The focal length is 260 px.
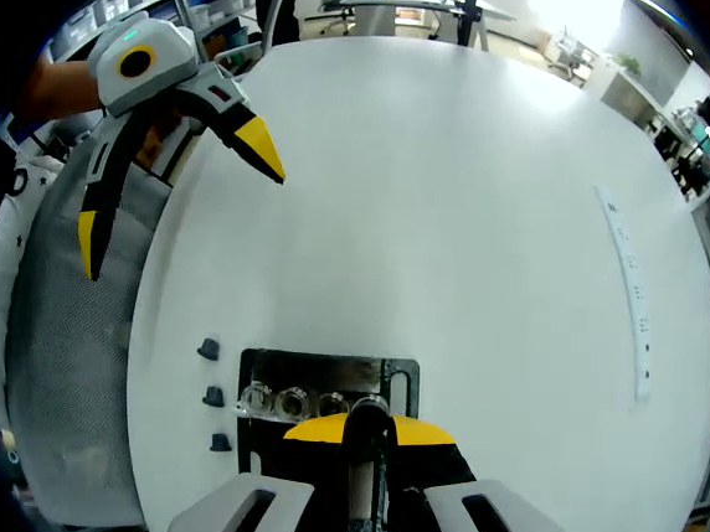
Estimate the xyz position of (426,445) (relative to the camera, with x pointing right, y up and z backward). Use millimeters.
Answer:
(24, -60, -71)

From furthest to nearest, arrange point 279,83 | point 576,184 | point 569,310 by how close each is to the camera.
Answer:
1. point 279,83
2. point 576,184
3. point 569,310

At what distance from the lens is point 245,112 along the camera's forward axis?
147 mm

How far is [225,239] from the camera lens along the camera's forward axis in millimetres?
239

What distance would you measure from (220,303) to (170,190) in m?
0.201

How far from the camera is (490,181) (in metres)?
0.252

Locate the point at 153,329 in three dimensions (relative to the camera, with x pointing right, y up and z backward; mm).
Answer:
(-208, -59, -207)

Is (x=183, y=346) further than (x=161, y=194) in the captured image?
No

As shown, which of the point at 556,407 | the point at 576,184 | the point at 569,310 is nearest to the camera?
the point at 556,407

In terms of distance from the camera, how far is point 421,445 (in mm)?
72

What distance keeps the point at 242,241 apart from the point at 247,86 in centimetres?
34.7

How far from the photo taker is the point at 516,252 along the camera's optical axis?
0.218 metres

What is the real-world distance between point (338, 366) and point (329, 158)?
0.715 feet

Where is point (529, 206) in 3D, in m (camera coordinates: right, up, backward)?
(0.189, 0.070, -0.239)

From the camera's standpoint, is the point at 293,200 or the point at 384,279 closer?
the point at 384,279

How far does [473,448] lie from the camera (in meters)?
0.155

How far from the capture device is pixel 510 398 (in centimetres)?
16.8

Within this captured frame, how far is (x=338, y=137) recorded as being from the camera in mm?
286

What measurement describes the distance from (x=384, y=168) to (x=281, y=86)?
0.269m

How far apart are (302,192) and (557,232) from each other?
27.7cm

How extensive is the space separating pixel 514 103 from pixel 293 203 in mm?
402

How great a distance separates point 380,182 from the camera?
254 millimetres

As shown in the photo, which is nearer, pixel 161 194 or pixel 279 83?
pixel 161 194
